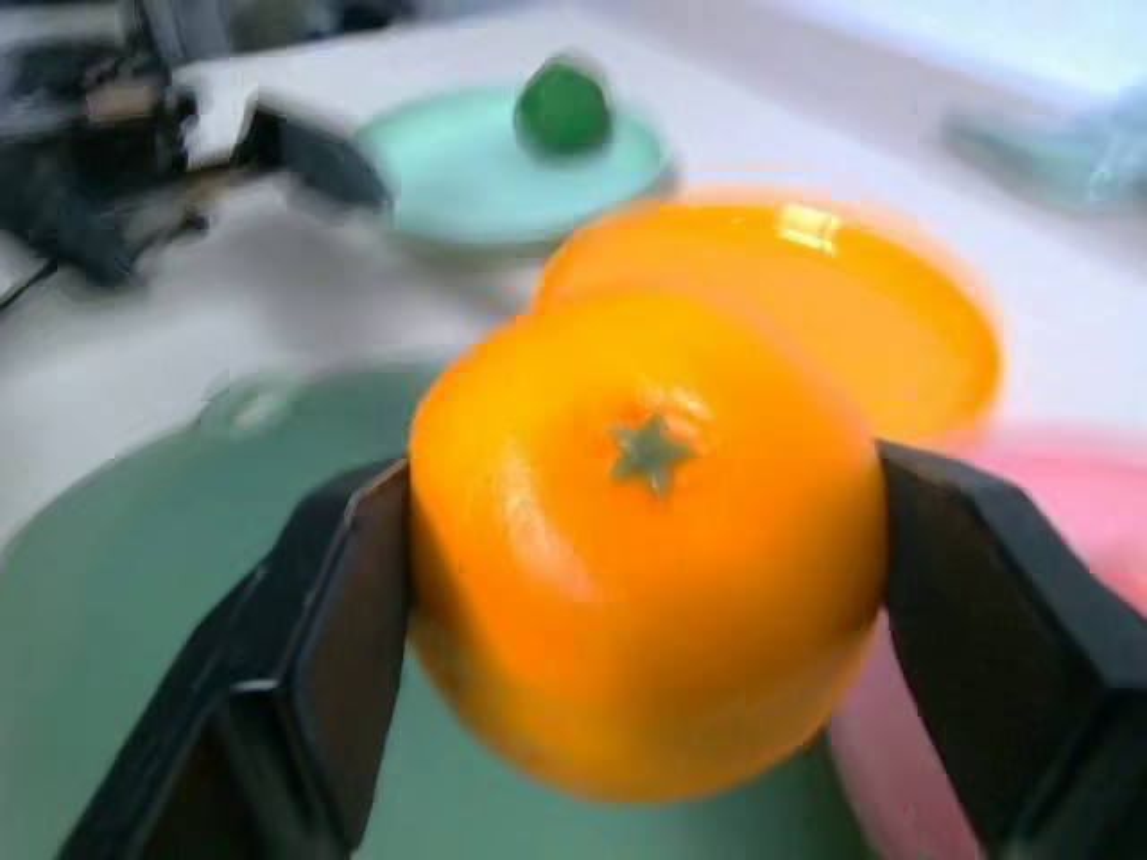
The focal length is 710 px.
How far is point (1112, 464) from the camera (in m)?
0.238
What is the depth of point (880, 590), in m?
0.089
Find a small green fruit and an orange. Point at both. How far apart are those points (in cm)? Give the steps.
Small green fruit: pixel (563, 117), depth ≈ 42.4 cm
Orange: pixel (647, 491), depth ≈ 8.1 cm
Offset in the image plane ≈ 19.5 cm
Depth offset = 42.4 - 8.1 = 34.3 cm
Total distance = sqrt(offset in the image plane^2 + depth offset^2) = sqrt(19.5^2 + 34.3^2) = 39.5 cm
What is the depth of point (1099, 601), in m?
0.061
